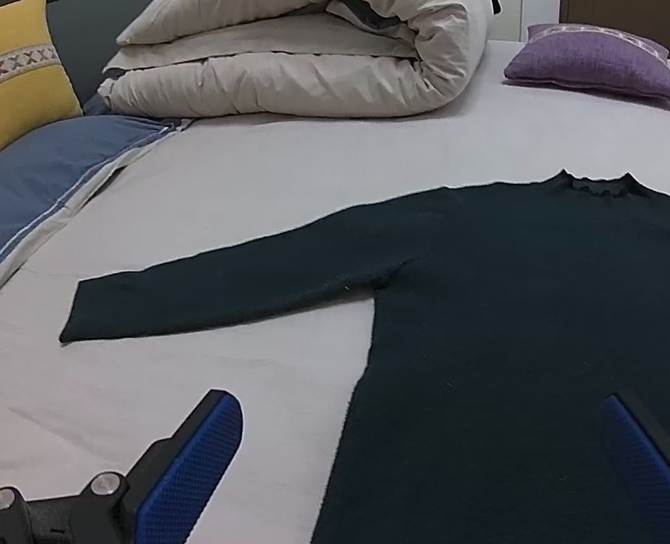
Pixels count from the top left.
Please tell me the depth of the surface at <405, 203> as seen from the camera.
Around 48.5 centimetres.
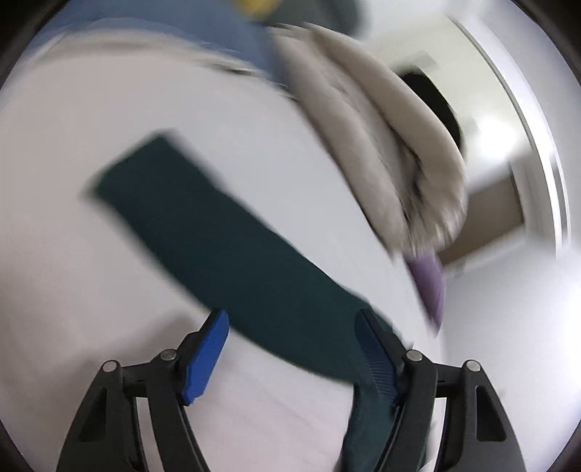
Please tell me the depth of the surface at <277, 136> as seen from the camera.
Around 35.2 centimetres.
